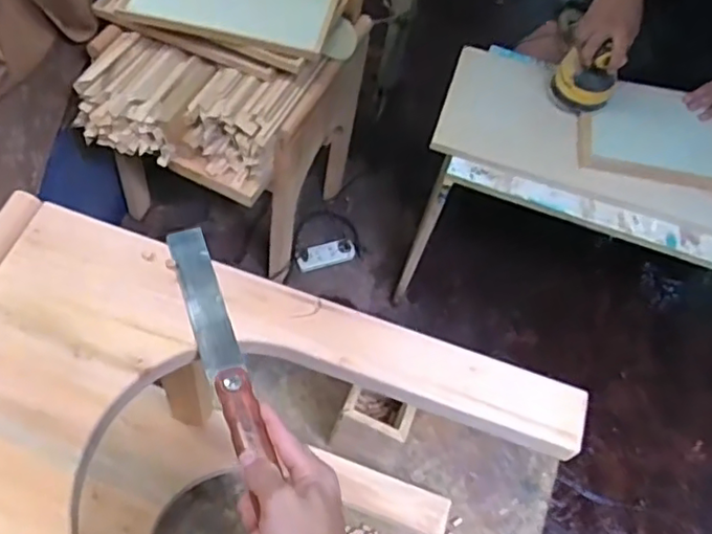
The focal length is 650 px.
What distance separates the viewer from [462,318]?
1741 mm

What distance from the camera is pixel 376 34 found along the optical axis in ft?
6.822

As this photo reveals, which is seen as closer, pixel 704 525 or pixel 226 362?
pixel 226 362

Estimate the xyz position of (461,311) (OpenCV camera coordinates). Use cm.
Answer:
(26.7, 12.1, 173.2)

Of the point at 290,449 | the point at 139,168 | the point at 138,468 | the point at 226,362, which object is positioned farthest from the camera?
the point at 139,168

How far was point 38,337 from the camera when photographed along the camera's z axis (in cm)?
52.9

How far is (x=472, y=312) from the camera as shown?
5.654 ft

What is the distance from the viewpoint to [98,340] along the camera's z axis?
1.765 ft

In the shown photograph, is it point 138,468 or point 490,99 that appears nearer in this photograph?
point 138,468

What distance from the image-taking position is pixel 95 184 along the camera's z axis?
1636 millimetres

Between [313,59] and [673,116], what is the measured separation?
839 millimetres

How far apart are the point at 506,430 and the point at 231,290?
0.266 meters

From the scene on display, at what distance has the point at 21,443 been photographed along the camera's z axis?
0.480 metres

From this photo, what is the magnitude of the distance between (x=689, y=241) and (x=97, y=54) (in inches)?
50.01

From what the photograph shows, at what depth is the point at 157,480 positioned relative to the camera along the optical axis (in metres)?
0.918

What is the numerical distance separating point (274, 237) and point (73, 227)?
39.27 inches

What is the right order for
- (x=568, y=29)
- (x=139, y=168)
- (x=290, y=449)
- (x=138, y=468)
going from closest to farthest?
(x=290, y=449) < (x=138, y=468) < (x=568, y=29) < (x=139, y=168)

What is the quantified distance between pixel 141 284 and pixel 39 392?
0.422 ft

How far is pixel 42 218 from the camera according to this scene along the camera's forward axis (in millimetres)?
595

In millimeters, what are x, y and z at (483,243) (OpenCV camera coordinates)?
(354, -62, 1911)

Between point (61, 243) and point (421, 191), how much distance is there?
5.281 feet

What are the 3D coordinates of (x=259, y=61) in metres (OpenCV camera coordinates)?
(-0.199, -0.406, 1.301)
